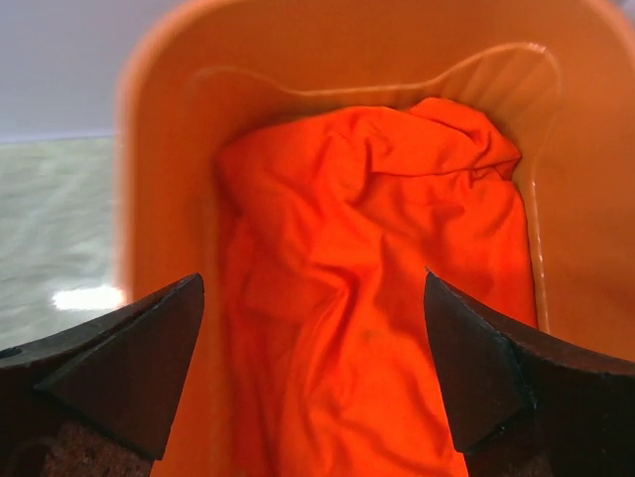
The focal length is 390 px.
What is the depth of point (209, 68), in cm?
24.5
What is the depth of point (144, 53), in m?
0.205
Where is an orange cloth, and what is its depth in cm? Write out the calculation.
Pixel: (351, 199)
Edge pixels: (225, 304), (531, 280)
Size in pixels = √((531 - 225)² + (304 - 280)²) = 307 px
Real size ≈ 24.9 cm
Depth = focal length · real size / size in pixels = 390 · 24.9 / 307 = 31.6 cm
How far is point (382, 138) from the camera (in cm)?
33.0
